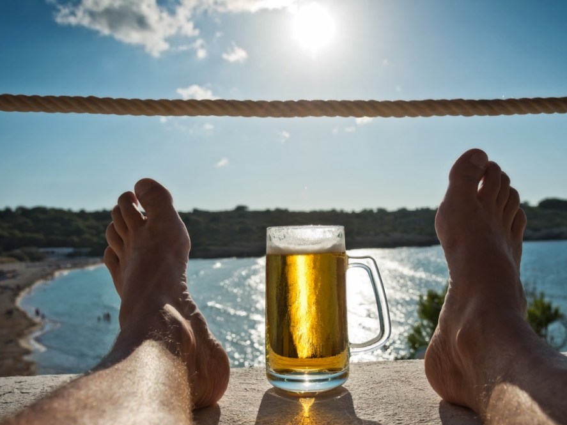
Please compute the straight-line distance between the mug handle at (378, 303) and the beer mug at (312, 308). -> 4.7 inches
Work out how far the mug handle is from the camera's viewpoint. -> 26.2 inches
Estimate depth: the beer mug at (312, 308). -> 22.5 inches
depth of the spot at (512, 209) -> 32.7 inches
